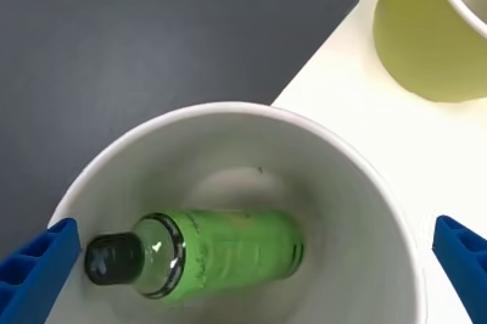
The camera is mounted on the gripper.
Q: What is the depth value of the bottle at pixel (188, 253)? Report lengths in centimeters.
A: 31.3 cm
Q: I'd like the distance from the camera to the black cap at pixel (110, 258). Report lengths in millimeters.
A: 276 mm
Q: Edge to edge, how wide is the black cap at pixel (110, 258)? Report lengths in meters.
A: 0.034 m
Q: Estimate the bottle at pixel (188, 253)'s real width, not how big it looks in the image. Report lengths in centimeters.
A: 5.7 cm
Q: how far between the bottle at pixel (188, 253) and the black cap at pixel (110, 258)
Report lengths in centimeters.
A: 5.5 cm
